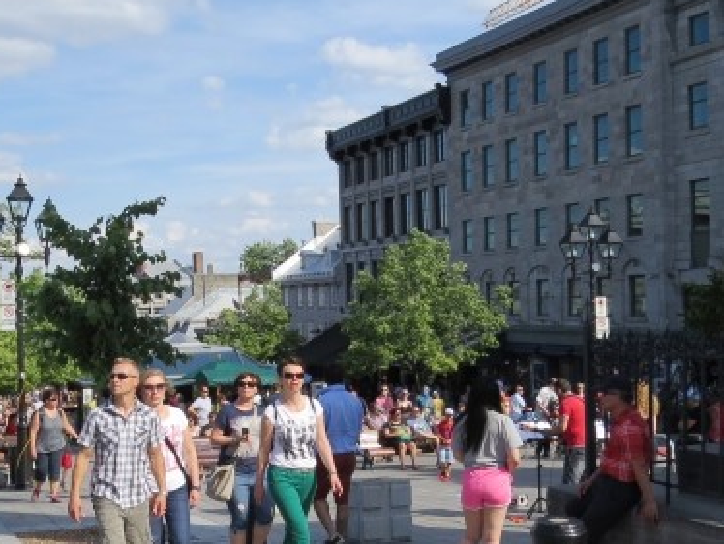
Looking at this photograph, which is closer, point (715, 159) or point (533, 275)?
point (715, 159)

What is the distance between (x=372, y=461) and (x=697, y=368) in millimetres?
14754

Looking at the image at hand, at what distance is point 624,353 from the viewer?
28.7ft

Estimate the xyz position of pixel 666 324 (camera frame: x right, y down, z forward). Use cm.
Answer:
(886, 154, 3603)

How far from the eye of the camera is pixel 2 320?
2054 centimetres

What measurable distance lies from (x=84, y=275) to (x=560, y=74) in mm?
31477

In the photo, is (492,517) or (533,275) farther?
(533,275)

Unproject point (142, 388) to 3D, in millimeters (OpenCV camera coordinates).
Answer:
(-1583, 837, 8714)

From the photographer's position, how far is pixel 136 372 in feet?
26.7

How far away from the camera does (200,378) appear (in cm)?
3147

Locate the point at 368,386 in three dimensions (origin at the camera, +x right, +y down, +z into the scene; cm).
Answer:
(25, 435, 4641)

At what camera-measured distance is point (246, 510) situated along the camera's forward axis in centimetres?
992

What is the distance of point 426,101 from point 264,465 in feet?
145

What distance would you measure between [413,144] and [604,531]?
152 ft

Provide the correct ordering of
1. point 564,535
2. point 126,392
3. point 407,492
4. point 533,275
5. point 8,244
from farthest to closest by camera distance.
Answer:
point 533,275 > point 8,244 > point 407,492 > point 126,392 > point 564,535

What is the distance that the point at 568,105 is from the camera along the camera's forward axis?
139 ft

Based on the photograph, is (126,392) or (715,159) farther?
(715,159)

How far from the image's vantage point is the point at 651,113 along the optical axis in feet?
126

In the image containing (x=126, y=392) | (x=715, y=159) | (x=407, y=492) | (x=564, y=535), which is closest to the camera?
(x=564, y=535)

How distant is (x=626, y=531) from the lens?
8411 millimetres

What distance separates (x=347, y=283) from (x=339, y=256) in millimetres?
1535

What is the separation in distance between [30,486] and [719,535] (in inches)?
562

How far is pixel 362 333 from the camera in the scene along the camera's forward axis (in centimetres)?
4025
